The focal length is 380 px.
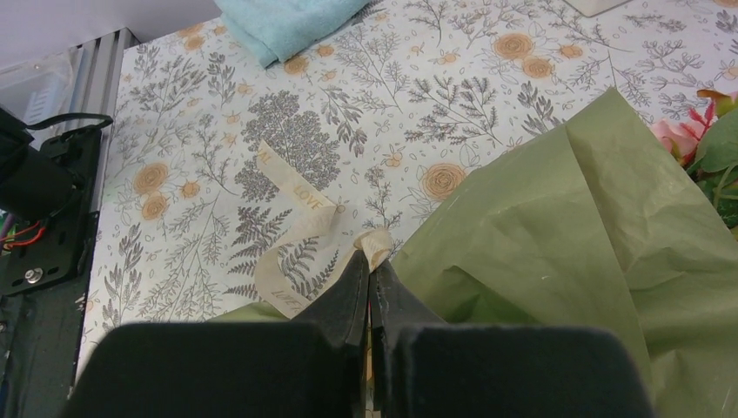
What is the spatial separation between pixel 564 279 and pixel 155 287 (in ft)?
1.047

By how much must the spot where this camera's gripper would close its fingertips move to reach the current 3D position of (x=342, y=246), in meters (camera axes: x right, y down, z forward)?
(-0.024, 0.009, 0.164)

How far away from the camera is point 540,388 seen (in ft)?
0.100

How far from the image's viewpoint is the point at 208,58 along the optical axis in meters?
0.477

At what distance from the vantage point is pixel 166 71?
48.0 cm

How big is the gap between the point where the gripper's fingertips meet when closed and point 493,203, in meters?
0.077

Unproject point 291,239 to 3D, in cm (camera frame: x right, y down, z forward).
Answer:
(-6.9, 2.3, 32.2)

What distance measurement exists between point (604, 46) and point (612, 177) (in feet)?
0.894

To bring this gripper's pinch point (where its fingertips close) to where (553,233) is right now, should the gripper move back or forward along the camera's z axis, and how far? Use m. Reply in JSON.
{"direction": "forward", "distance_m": 0.026}

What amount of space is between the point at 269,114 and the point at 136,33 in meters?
0.334

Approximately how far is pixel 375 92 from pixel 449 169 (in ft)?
0.411

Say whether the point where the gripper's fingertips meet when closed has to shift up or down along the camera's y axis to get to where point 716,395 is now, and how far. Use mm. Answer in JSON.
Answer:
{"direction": "down", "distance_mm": 55}

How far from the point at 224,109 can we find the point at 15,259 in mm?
246

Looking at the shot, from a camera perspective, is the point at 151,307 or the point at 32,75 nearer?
the point at 151,307

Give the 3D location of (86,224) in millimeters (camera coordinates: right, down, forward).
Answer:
(-286, 11, 372)

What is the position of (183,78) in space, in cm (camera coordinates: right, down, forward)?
(-23.6, -16.8, 46.6)

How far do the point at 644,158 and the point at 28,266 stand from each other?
48.4cm

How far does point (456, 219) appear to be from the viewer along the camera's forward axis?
20.4 cm

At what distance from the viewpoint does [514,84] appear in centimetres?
36.5

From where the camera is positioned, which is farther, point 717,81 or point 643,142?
point 717,81

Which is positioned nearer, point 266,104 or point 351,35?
point 266,104

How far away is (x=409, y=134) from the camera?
358mm

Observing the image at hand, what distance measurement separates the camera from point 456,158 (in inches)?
13.22

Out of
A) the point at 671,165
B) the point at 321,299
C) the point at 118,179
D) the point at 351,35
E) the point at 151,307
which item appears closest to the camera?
the point at 321,299

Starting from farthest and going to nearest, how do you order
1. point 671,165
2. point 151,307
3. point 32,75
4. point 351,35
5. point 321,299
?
point 32,75 > point 351,35 > point 151,307 > point 671,165 > point 321,299

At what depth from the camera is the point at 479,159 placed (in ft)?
1.083

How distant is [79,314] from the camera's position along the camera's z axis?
325 mm
